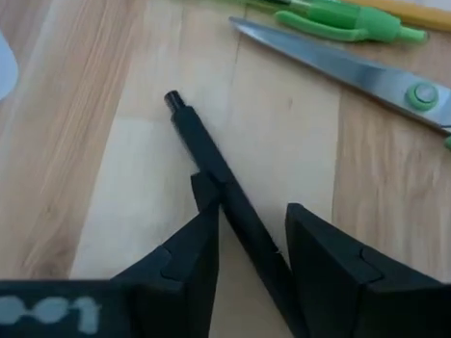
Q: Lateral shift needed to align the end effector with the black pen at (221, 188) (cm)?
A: Left: 1.2 cm.
